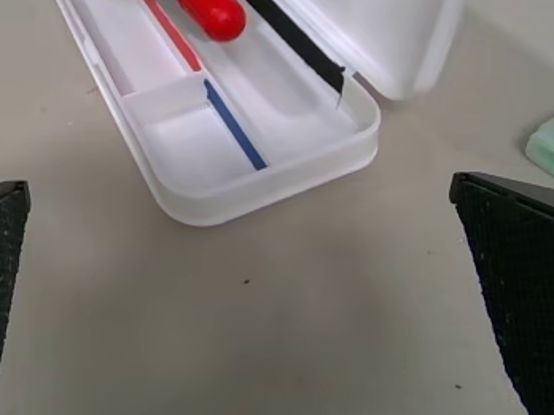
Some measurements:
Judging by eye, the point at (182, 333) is 19.2 centimetres from the camera.
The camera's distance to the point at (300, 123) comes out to 25.0 centimetres.
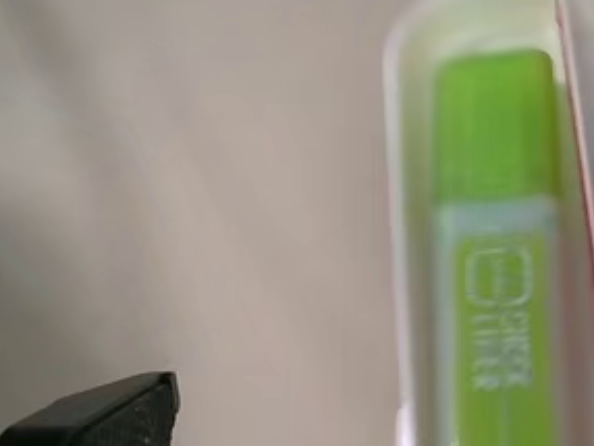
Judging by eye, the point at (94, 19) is 24.6 centimetres from the camera.
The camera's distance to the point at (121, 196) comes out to 22.1 centimetres.
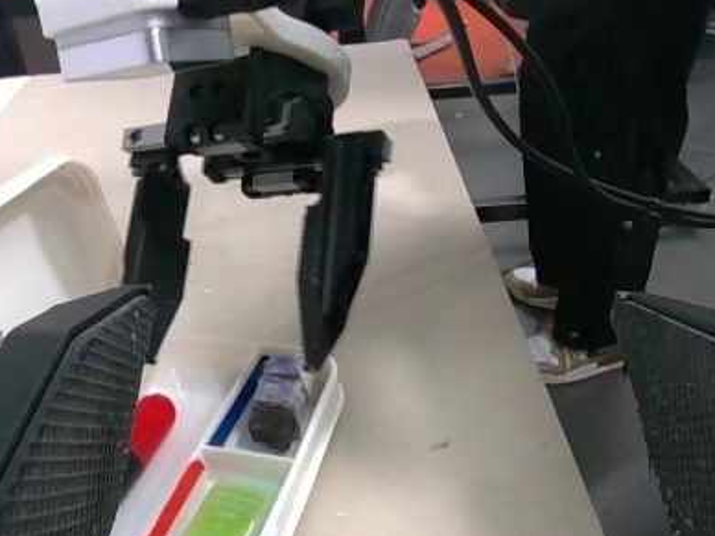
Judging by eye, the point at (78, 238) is 24.8 centimetres from the camera.
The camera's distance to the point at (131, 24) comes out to 19.0 centimetres.
